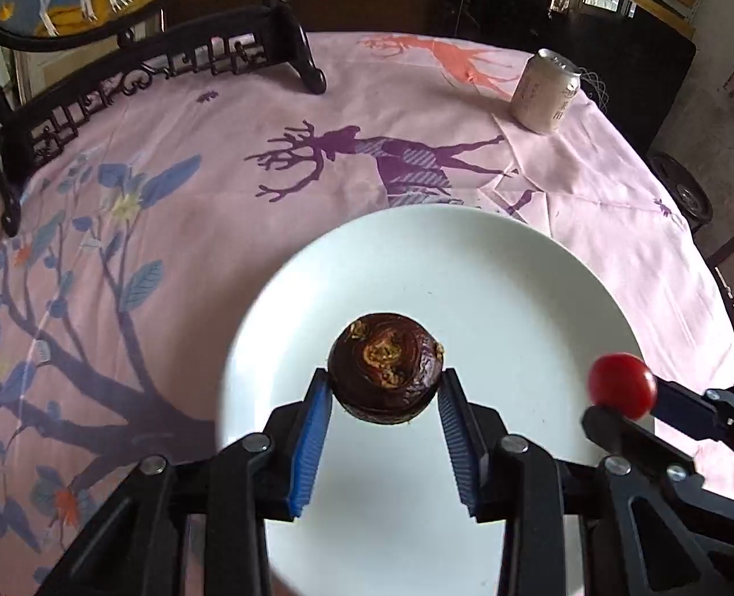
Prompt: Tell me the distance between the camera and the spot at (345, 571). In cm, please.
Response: 13.6 centimetres.

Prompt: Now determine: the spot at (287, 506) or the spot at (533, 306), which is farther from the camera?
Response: The spot at (533, 306).

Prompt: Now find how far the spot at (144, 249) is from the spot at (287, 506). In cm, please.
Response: 22.6 centimetres.

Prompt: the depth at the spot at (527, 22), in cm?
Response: 167.7 centimetres.

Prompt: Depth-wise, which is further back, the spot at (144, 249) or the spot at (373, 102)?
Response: The spot at (373, 102).

